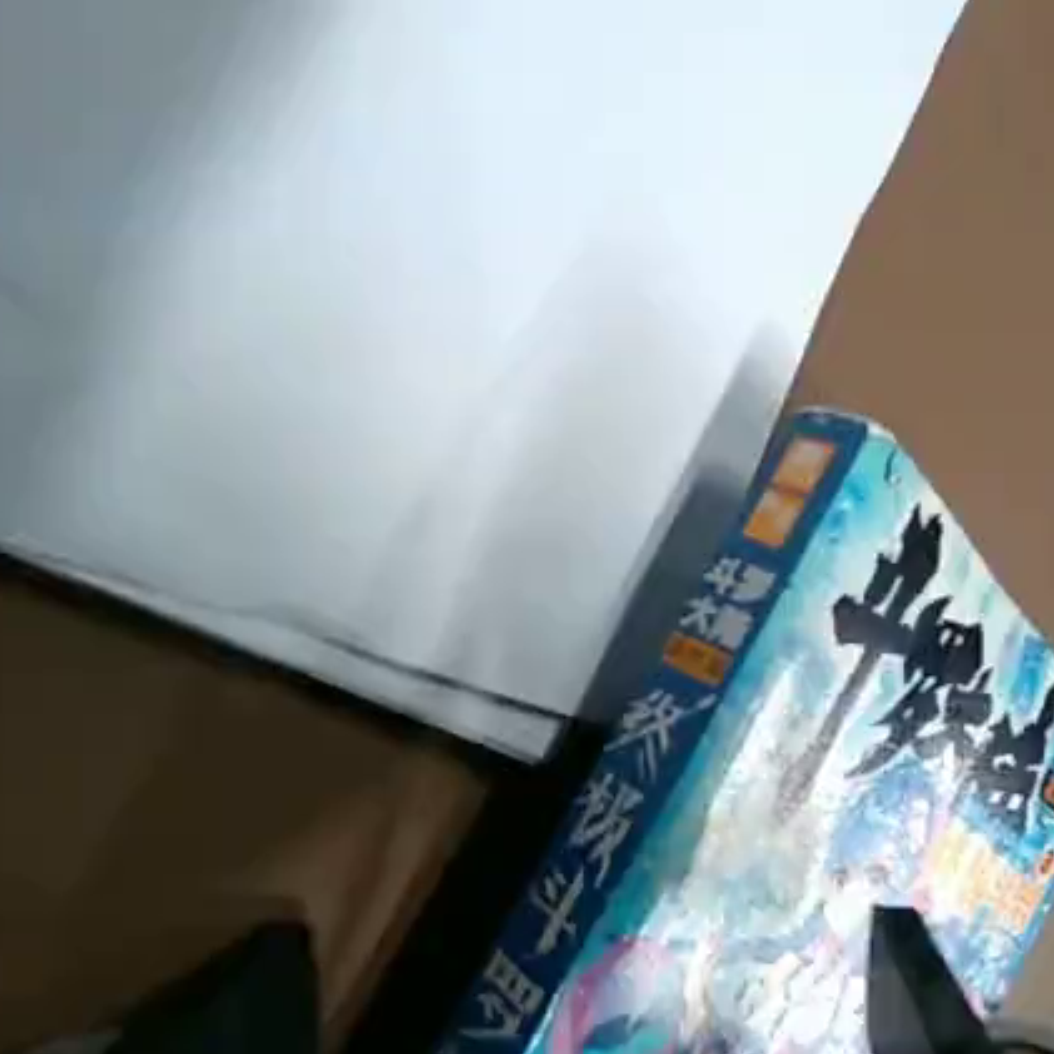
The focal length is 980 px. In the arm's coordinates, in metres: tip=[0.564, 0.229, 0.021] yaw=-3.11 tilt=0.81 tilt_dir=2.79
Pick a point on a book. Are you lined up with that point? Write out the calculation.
Book: pixel (772, 844)
Going straight down, the gripper lands at: (596, 922)
Offset right in the image ~ 0.023 m
Offset up in the image ~ 0.011 m
Image right, in the arm's axes = (cos(yaw), sin(yaw)) = (cos(-3.11), sin(-3.11)) = (-1.000, -0.032)
Image up, in the arm's axes = (-sin(yaw), cos(yaw)) = (0.032, -1.000)
Move = offset right * image right + offset up * image up = 0.023 * (-1.000, -0.032) + 0.011 * (0.032, -1.000) = (-0.023, -0.012) m
Target = tip + move = (0.564, 0.229) + (-0.023, -0.012) = (0.541, 0.217) m
Distance to move = sqrt((-0.023)**2 + (-0.012)**2) = 0.026 m
Lined up (within 0.02 m)? 0.026 >= 0.02, so no
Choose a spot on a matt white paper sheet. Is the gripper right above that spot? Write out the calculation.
Matt white paper sheet: pixel (346, 291)
Going straight down, the gripper lands at: (596, 922)
Offset right in the image ~ -0.022 m
Offset up in the image ~ 0.098 m
Image right, in the arm's axes = (cos(yaw), sin(yaw)) = (cos(-3.11), sin(-3.11)) = (-1.000, -0.032)
Image up, in the arm's axes = (-sin(yaw), cos(yaw)) = (0.032, -1.000)
Move = offset right * image right + offset up * image up = -0.022 * (-1.000, -0.032) + 0.098 * (0.032, -1.000) = (0.025, -0.097) m
Target = tip + move = (0.564, 0.229) + (0.025, -0.097) = (0.589, 0.132) m
Distance to move = sqrt(0.025**2 + (-0.097)**2) = 0.100 m
Lined up (within 0.02 m)? 0.100 >= 0.02, so no
